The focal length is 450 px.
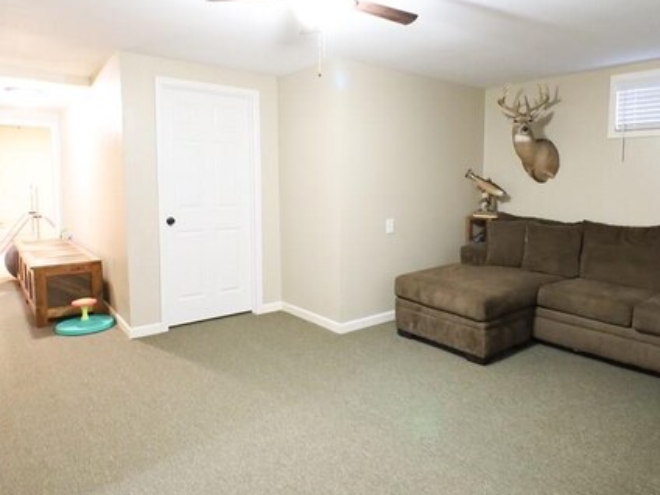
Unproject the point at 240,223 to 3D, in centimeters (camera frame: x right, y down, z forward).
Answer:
(-86, -25, 448)

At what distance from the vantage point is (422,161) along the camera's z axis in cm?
436

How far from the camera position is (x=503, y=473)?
6.84 ft

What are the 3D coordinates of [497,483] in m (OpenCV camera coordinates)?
(0.74, 1.03, 2.02)

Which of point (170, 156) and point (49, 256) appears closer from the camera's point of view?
point (170, 156)

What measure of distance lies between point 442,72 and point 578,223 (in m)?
1.87

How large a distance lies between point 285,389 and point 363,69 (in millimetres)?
2644

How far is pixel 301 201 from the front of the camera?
169 inches

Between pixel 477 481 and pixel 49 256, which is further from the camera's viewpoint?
pixel 49 256

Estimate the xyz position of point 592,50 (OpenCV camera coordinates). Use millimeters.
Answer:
(2046, -1534, 3300)

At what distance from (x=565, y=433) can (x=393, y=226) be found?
2.29m

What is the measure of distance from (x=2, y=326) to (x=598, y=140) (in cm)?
570

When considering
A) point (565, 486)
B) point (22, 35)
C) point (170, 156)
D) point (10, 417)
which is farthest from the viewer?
point (170, 156)

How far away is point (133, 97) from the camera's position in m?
3.72

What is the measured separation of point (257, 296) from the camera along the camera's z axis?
4604 millimetres

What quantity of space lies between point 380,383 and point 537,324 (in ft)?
4.83

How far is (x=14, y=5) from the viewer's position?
2.67m

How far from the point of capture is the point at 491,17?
8.78 feet

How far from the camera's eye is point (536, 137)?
4357 mm

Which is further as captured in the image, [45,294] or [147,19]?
[45,294]

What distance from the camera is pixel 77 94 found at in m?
5.20

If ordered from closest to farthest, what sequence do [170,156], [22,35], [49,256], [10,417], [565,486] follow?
[565,486]
[10,417]
[22,35]
[170,156]
[49,256]

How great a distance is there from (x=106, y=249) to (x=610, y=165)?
4.78 metres
